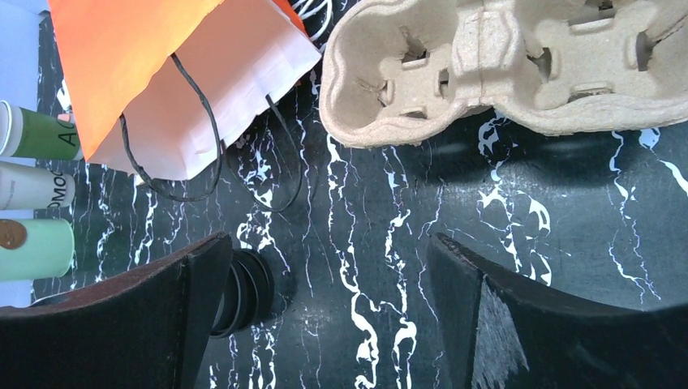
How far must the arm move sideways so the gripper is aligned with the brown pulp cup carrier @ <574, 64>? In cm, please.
My estimate is 14.3 centimetres to the right.
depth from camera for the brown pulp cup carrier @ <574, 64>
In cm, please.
20.3 centimetres, roughly.
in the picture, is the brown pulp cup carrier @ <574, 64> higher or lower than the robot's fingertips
The brown pulp cup carrier @ <574, 64> is higher in the picture.
